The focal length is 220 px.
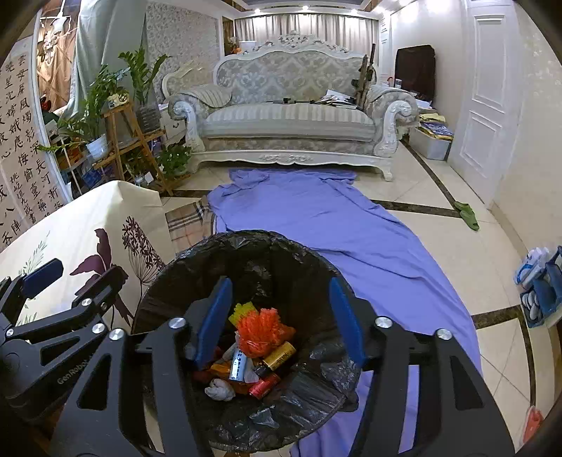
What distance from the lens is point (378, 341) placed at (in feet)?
0.220

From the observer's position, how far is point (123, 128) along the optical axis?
42.83 inches

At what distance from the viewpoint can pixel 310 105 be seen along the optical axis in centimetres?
135.3

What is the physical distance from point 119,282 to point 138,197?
344 mm

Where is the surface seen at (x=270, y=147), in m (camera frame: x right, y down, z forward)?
(-0.080, -0.576, 1.501)

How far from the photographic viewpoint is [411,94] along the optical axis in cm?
112.9

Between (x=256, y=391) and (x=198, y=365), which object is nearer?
(x=198, y=365)

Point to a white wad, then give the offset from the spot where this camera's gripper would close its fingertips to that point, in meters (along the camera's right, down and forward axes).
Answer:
(220,388), offset (-0.090, 0.199, 0.112)

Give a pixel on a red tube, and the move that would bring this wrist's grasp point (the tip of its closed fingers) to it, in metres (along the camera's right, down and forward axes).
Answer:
(263,385), offset (-0.026, 0.188, 0.118)

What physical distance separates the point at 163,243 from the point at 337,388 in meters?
0.456

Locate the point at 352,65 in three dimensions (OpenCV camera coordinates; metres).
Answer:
(0.657, -1.485, 1.514)

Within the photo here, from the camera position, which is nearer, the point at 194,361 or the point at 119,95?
the point at 194,361

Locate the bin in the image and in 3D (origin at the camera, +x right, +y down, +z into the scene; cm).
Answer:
(197, 253), at (-11.7, 3.7, 28.5)

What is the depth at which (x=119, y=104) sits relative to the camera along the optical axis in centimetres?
89.4

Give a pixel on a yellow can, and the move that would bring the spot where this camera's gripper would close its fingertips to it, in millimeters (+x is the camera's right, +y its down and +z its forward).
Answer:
[279,355], offset (-3, 147, 142)

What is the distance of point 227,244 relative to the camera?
0.295 metres

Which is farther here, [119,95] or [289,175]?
[289,175]

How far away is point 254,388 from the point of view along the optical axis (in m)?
0.244

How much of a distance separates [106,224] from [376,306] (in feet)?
2.884

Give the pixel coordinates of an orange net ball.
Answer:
[262,329]

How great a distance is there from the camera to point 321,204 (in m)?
1.270

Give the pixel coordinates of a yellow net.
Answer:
(242, 311)

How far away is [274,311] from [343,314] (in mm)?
233
